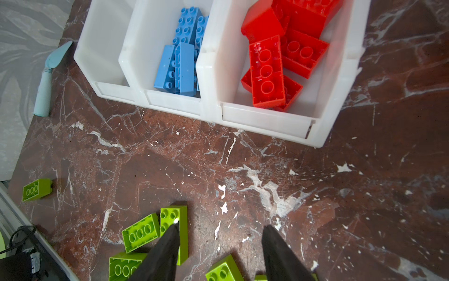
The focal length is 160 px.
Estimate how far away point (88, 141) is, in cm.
33.3
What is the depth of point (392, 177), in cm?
15.3
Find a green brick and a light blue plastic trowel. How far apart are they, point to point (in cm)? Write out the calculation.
Green brick: pixel (141, 233), depth ≈ 24.2 cm
Light blue plastic trowel: pixel (55, 57), depth ≈ 39.0 cm
Difference in the image plane ≈ 43.2 cm
Depth difference = 39.0 - 24.2 = 14.8 cm
Total distance = sqrt(difference in the image plane^2 + depth difference^2) = sqrt(43.2^2 + 14.8^2) = 45.7 cm
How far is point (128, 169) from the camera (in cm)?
27.9
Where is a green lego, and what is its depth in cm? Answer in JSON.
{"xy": [38, 188], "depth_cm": 33.6}
